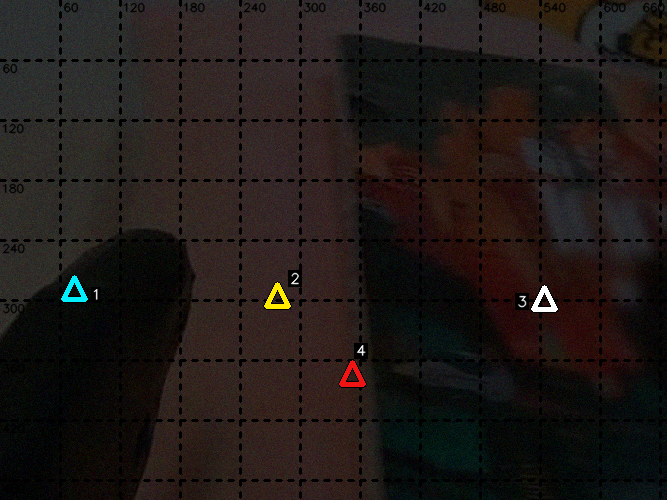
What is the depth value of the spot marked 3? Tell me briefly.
Approximately 17.1 cm.

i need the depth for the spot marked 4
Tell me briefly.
Depth: 15.9 cm.

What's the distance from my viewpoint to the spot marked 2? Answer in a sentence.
Its depth is about 17.8 cm.

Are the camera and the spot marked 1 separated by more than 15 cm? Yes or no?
no

